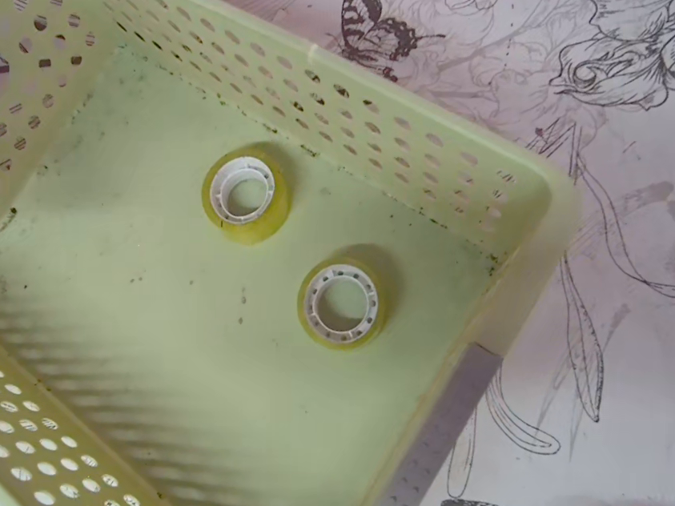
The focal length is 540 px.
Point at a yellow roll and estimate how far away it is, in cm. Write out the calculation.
Pixel: (240, 166)
Opposite edges: (221, 158), (270, 235)
Size in pixels = √((270 - 221)² + (235 - 158)²) = 91 px
Physical size ≈ 4.8 cm
Depth = focal length × physical size / size in pixels = 540 × 4.8 / 91 = 28.5 cm
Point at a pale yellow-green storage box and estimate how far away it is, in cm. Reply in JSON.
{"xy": [214, 459], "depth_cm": 27.6}
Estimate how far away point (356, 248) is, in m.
0.28
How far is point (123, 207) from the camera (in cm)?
32.3
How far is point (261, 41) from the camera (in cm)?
23.5
